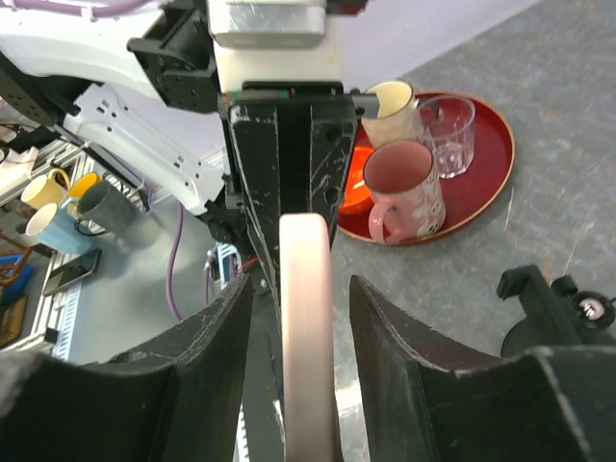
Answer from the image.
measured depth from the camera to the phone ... 82 cm
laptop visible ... no
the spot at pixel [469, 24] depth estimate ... 74 cm
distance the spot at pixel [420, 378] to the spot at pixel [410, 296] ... 44 cm
